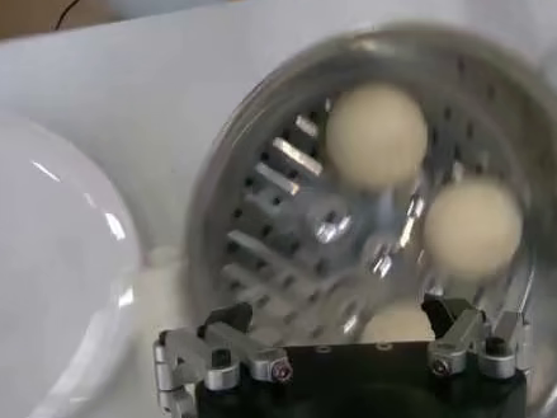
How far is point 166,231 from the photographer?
0.452 metres

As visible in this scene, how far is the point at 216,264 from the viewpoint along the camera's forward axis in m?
0.310

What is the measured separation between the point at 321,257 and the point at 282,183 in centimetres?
6.4

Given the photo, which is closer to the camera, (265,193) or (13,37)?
(265,193)

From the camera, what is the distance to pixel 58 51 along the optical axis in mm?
425

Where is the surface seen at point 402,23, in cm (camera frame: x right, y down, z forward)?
(7.6, -11.3, 24.8)

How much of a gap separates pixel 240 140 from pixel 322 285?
12.6 cm

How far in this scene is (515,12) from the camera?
0.498 m

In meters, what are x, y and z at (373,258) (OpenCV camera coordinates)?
(0.076, 0.039, 0.329)

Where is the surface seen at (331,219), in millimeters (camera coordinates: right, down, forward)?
(42, 8, 322)

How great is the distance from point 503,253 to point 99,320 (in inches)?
14.91

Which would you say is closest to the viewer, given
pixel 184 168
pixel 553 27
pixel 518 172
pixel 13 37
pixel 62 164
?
pixel 518 172

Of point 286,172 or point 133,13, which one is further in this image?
point 133,13

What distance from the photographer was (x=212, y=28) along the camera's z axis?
1.467ft

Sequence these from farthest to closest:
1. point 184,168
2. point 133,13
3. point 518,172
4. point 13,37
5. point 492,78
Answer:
1. point 13,37
2. point 133,13
3. point 184,168
4. point 518,172
5. point 492,78

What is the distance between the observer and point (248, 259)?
0.314 metres

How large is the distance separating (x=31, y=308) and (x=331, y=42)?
1.255 feet

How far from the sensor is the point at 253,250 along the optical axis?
31.5 centimetres

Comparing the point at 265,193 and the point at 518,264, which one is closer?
the point at 265,193

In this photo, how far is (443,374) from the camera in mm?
141

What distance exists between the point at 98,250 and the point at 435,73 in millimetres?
350

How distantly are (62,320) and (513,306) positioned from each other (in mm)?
427

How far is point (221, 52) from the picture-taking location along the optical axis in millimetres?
450
